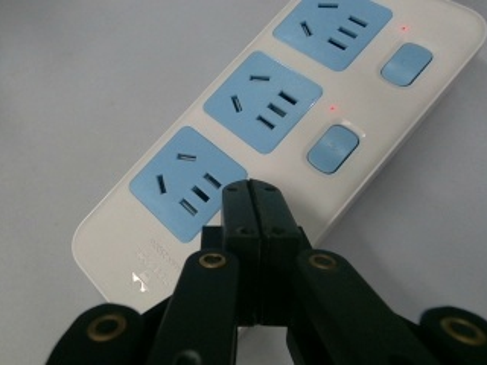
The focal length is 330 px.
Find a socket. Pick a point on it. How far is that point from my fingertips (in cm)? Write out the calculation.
Where the fingertips would meet: at (240, 201), depth: about 11.2 cm
Socket: at (187, 184), depth: about 12.1 cm
Forward = object depth - fingertip depth = 12.1 - 11.2 = 0.9 cm
Right of the fingertips: about -1.8 cm
Down from the fingertips: about -0.6 cm
Total distance = sqrt(forward^2 + right^2 + down^2) = sqrt(0.9^2 + (-1.8)^2 + (-0.6)^2) = 2.1 cm
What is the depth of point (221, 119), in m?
0.127
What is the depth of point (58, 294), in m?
0.151
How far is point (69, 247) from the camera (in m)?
0.157
